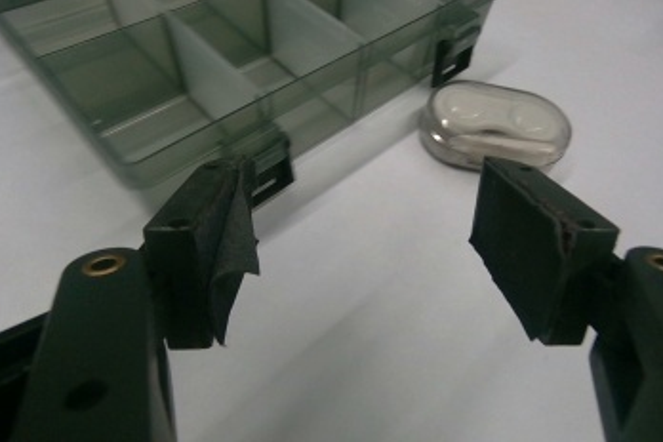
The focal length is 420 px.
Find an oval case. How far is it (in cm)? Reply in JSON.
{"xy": [496, 126], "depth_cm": 17.6}
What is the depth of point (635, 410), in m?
0.06
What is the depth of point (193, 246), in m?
0.07
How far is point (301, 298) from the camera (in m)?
0.14
